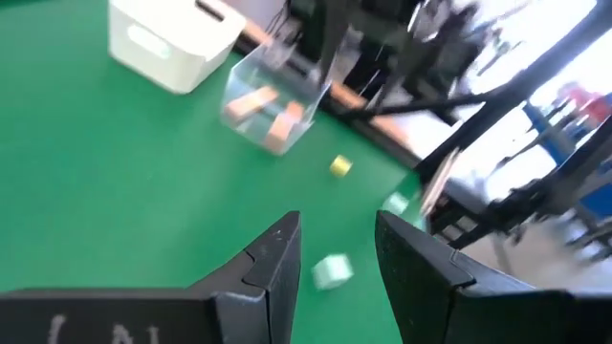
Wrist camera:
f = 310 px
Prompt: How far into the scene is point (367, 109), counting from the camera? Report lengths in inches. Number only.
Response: 26

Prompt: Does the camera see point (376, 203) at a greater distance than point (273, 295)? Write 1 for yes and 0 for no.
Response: 1

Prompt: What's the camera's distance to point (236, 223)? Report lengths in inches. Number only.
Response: 15

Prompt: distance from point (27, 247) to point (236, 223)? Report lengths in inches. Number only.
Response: 8

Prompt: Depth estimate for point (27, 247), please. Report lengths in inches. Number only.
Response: 10

